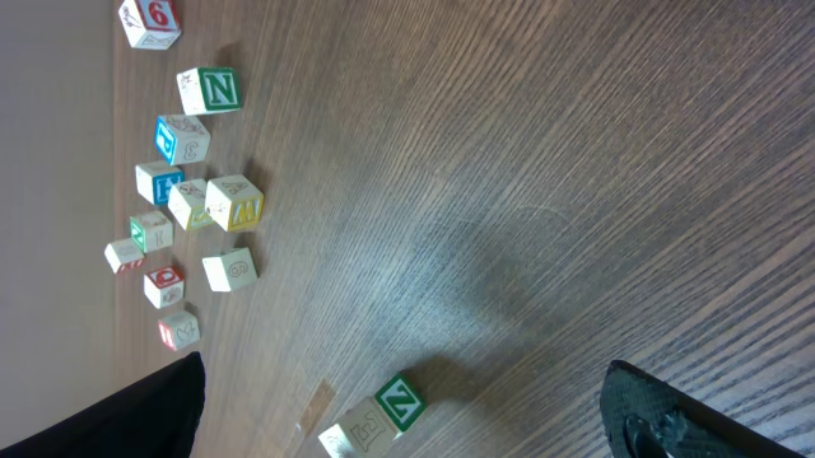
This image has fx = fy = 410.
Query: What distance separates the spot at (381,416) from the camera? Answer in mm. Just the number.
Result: 258
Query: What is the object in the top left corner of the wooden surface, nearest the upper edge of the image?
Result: It is a toy block with a red number or letter on one face.
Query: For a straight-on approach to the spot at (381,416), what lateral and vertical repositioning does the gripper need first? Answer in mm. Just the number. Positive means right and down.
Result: [-15, 144]
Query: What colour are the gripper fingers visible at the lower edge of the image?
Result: Black.
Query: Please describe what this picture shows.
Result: The picture shows a brown wood-grain surface with a group of lettered and numbered toy blocks towards the left, a few more at the bottom, and two gripper fingers at the lower edge.
